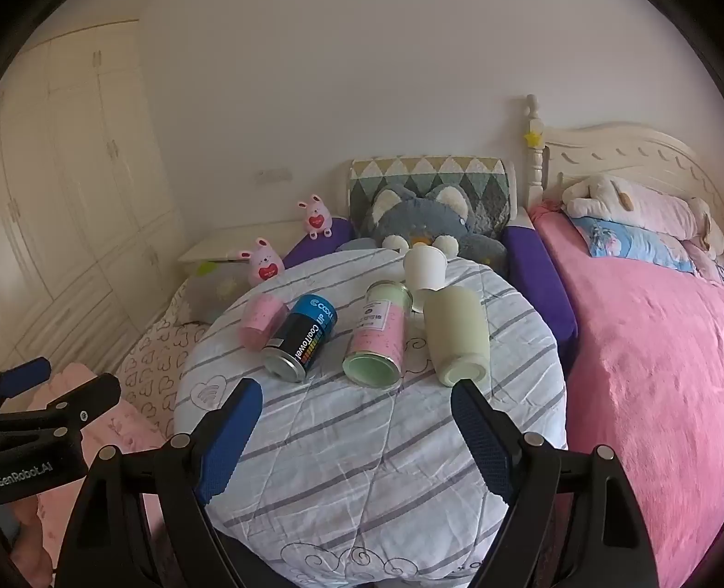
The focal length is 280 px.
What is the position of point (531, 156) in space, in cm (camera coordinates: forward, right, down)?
(95.3, 72.5, -59.8)

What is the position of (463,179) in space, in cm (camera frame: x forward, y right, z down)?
(101.3, 40.2, -45.6)

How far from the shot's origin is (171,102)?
4.145 feet

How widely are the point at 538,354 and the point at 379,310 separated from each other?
0.726ft

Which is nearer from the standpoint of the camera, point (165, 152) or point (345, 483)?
point (345, 483)

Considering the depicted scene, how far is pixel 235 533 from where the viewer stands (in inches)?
7.65

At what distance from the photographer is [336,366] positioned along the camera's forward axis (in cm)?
36.3

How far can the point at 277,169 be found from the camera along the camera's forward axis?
4.666 feet

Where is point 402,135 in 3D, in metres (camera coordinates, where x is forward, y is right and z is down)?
(1.135, 0.185, -0.721)

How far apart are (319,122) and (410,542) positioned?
149.8 centimetres

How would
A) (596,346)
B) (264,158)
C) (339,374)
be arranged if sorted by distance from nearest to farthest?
(339,374)
(596,346)
(264,158)

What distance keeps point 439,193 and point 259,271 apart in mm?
683

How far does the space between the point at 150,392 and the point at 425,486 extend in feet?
3.904

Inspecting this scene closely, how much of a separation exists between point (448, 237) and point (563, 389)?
745 mm

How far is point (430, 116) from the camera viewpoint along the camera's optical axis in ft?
3.419

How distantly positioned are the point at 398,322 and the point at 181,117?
1.993m

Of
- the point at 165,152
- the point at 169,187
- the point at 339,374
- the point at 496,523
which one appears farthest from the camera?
the point at 169,187

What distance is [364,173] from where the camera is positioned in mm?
1149

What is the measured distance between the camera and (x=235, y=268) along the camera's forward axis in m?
1.264

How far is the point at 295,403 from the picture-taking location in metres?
0.320

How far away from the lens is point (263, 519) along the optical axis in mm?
202

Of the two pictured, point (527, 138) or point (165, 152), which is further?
point (165, 152)
